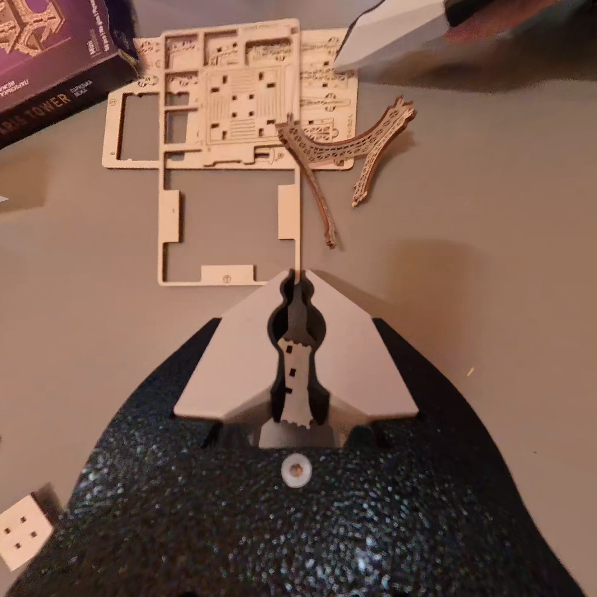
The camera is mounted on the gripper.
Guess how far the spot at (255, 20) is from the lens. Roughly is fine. Estimated at 7 inches.
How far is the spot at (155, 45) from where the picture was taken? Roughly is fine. 7 inches.
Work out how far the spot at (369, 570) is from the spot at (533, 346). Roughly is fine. Close to 6 inches.
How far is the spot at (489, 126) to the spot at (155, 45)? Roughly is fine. Around 9 inches.
